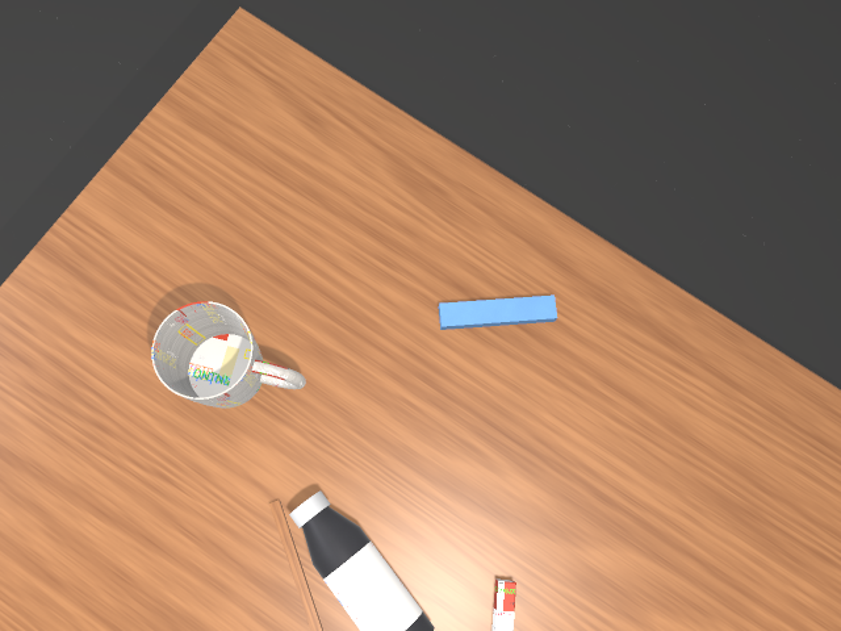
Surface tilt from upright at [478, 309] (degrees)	90
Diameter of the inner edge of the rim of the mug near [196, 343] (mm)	70
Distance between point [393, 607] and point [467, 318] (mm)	236
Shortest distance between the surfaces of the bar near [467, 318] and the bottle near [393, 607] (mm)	166
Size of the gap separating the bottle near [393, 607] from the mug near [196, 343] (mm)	80
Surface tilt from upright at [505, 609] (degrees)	89
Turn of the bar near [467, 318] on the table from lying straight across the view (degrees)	5
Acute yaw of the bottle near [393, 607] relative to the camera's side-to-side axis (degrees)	52
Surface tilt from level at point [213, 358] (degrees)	0
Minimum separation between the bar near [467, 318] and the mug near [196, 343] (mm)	124
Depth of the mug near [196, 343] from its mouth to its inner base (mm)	85
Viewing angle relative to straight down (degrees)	14
